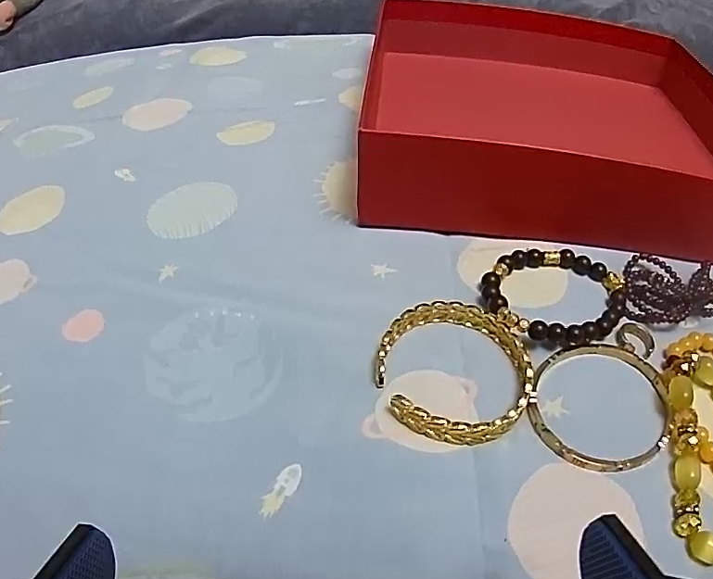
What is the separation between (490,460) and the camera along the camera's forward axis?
177mm

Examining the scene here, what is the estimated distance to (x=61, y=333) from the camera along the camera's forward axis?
219 millimetres

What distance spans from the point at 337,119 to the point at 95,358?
0.212 metres

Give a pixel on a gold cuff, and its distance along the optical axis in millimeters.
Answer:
(458, 373), 203 millimeters

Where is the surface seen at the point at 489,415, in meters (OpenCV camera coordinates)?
(0.046, 0.043, 0.190)

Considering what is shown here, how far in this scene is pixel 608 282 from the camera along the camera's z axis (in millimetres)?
238

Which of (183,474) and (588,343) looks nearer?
(183,474)

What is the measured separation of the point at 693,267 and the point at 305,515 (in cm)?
21.9

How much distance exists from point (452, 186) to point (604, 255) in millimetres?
81

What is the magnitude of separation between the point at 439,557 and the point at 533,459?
4.7cm

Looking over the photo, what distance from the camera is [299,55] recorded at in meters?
0.435

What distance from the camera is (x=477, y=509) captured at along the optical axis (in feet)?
0.540

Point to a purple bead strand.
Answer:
(681, 288)

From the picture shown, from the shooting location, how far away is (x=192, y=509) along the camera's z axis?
16.5cm

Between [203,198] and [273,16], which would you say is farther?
[273,16]

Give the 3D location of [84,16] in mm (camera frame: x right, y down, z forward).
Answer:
(-454, -482, 819)

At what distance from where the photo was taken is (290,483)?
0.172 m

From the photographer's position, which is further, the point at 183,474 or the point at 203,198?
the point at 203,198

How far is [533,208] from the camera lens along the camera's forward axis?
9.68 inches

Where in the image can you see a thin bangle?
[597,459]
